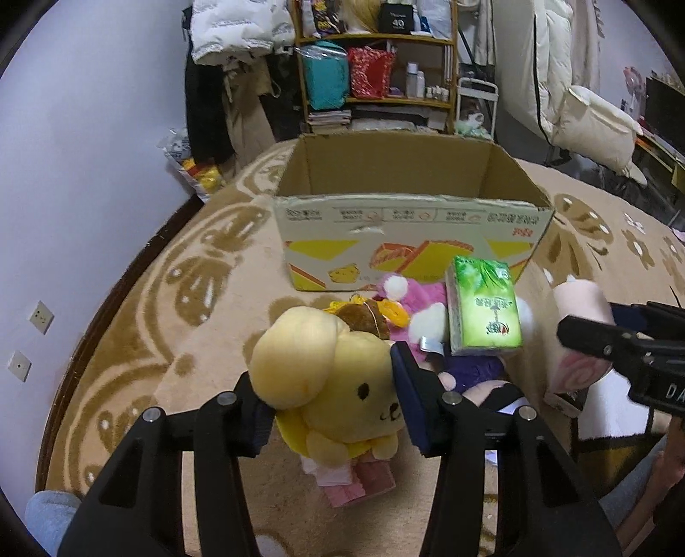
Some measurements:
**Next, the distance between the surface at column 453, row 171 and the surface at column 297, row 291. Answer in a sentence.**
I get 0.242 metres.

**Estimate how far from the lens the surface at column 297, row 291 is. Tell me briefly.**
Estimated at 0.266 metres.

**distance from camera to the surface at column 206, row 233? Answer in a sentence.**
The depth is 0.356 metres.

**Taking the surface at column 287, row 465 as the reference, how far behind it is the surface at column 159, row 156 in depth? Tell me briefly.**
0.736 metres more distance.

